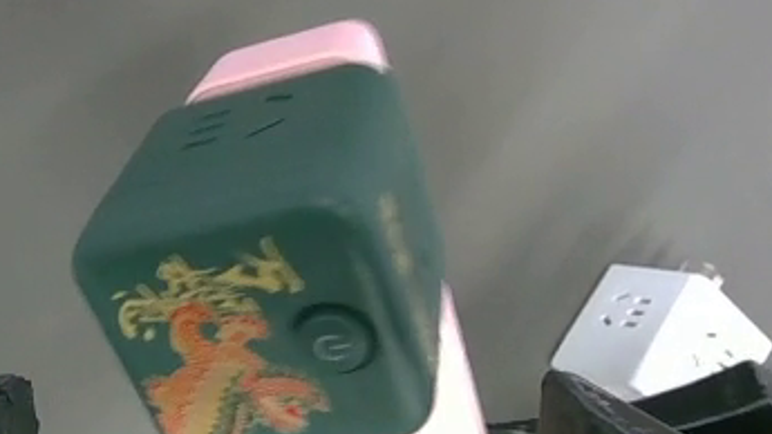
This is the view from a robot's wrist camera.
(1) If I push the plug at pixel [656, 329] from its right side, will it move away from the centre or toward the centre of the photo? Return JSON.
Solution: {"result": "toward the centre"}
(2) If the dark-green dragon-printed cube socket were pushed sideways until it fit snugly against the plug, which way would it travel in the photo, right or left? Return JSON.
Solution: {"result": "right"}
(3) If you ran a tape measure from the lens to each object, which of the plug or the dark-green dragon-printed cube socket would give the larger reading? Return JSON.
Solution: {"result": "the plug"}
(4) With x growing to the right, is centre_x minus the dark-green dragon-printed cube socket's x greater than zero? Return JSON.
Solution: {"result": "yes"}
